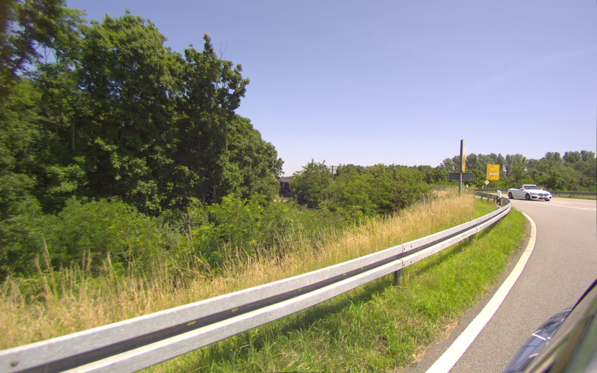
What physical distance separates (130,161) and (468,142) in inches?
989

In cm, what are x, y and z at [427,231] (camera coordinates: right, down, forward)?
(393, 137, 913)

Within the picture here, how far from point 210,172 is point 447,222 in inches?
838

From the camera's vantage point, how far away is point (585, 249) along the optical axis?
717cm

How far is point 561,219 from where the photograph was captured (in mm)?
13415

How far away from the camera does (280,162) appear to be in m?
57.9

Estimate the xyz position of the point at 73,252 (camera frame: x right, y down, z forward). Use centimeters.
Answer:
(-1475, 446, 2062)

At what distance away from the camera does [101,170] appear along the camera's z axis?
2554cm

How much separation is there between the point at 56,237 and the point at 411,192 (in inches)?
905

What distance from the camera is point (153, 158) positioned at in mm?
25687

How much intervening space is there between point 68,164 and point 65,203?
15.5ft

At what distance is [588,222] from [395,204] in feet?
38.2

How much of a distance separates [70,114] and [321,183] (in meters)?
49.2

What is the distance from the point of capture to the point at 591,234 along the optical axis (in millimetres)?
9315

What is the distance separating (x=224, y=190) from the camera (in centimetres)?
2793

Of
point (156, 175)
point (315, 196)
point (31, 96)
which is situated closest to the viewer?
point (156, 175)

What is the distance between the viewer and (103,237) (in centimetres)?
1714

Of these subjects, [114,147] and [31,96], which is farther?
[31,96]

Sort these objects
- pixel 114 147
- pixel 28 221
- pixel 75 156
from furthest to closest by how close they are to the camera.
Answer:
pixel 114 147 → pixel 75 156 → pixel 28 221

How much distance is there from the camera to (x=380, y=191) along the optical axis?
24.9 m

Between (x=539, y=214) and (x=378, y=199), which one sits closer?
(x=539, y=214)

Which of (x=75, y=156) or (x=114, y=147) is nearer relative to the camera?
(x=75, y=156)

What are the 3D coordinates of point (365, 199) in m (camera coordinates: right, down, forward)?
(5.35, 1.19, 23.13)
